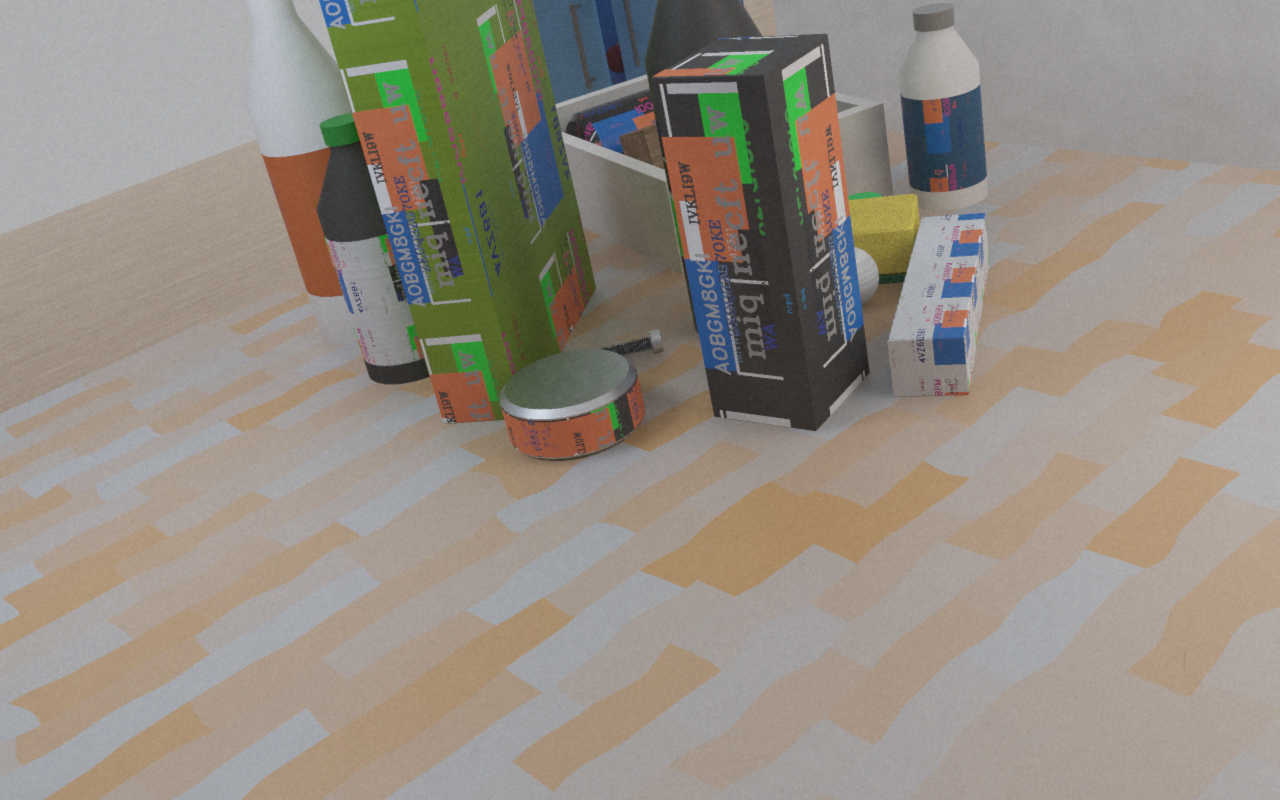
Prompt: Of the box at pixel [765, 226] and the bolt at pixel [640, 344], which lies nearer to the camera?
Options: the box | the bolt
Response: the box

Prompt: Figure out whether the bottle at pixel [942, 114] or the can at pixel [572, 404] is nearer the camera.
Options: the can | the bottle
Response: the can

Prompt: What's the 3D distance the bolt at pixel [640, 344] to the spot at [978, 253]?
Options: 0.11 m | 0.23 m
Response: 0.23 m

